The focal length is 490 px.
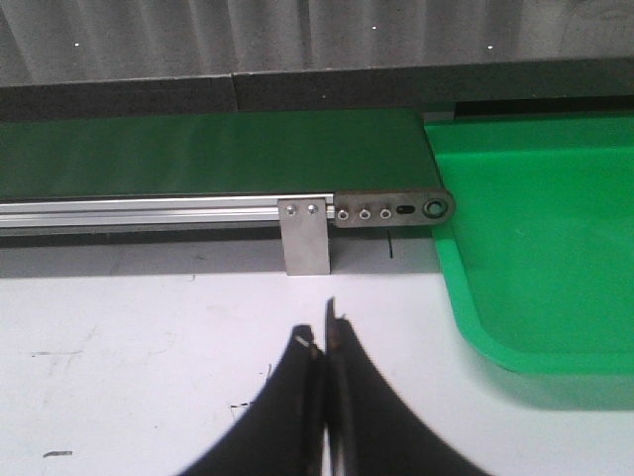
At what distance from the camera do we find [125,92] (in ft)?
1.637

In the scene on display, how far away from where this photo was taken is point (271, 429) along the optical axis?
0.072 meters

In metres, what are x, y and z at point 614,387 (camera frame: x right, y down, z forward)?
(0.167, 0.089, 0.273)

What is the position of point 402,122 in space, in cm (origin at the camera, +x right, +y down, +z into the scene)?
(7.6, -8.9, 41.7)

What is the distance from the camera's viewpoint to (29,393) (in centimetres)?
29.6

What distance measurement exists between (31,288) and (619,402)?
0.401 meters

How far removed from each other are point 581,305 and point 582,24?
1.308 ft

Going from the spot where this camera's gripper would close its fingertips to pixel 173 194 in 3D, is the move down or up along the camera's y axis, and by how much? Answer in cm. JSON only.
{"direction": "up", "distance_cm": 5.4}

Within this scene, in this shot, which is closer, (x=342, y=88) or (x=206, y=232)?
(x=206, y=232)

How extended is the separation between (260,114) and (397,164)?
0.505 feet

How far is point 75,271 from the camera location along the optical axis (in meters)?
0.391

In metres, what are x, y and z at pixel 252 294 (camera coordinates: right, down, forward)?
(-0.045, 0.049, 0.356)

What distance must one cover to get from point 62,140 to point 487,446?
0.402 meters

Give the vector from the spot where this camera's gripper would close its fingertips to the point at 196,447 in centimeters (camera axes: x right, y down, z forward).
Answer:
(-6.5, 8.5, 14.4)

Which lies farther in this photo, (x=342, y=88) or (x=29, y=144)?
(x=342, y=88)

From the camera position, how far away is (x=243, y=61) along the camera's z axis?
0.522 metres

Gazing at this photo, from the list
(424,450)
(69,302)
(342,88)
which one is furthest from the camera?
(342,88)

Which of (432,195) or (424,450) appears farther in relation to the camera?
(432,195)

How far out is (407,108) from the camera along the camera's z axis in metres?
0.441

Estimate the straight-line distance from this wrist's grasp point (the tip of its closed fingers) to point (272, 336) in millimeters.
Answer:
210

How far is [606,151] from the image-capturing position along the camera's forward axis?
49.8 cm

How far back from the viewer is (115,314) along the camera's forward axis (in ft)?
1.139

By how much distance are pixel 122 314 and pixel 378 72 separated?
318 mm

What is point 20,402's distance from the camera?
0.291 m

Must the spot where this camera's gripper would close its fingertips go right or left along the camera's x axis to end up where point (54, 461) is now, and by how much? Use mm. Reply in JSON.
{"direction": "left", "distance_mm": 139}

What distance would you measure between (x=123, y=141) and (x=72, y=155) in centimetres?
4.1

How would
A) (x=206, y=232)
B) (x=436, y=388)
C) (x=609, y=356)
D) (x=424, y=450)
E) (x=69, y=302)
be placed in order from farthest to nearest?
(x=206, y=232) → (x=69, y=302) → (x=436, y=388) → (x=609, y=356) → (x=424, y=450)
